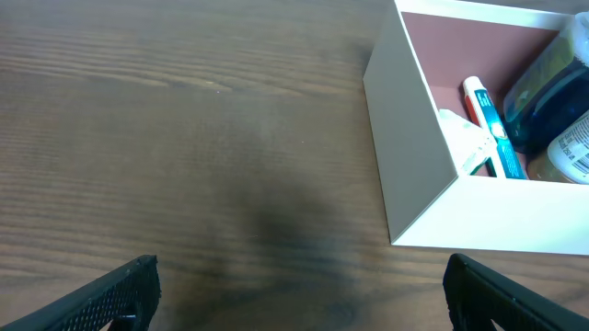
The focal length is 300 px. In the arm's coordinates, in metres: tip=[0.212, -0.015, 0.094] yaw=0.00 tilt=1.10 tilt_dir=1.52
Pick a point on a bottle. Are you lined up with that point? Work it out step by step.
Bottle: pixel (561, 165)
Where the gripper would land if lowered straight down: (274, 326)
Gap right in the picture ≈ 0.223 m
Gap up in the picture ≈ 0.114 m
Picture right, in the arm's axes = (cos(yaw), sin(yaw)) = (cos(0.00), sin(0.00)) = (1.000, 0.000)
Picture up, in the arm's axes = (-sin(yaw), cos(yaw)) = (0.000, 1.000)
Move = gap right × picture right + gap up × picture up = 0.223 × (1.000, 0.000) + 0.114 × (0.000, 1.000) = (0.223, 0.114) m
Target = tip + move = (0.212, -0.015) + (0.223, 0.114) = (0.435, 0.099) m
Length of the move = √(0.223² + 0.114²) = 0.250 m
Lined up (within 0.02 m)? 0.250 ≥ 0.02, so no
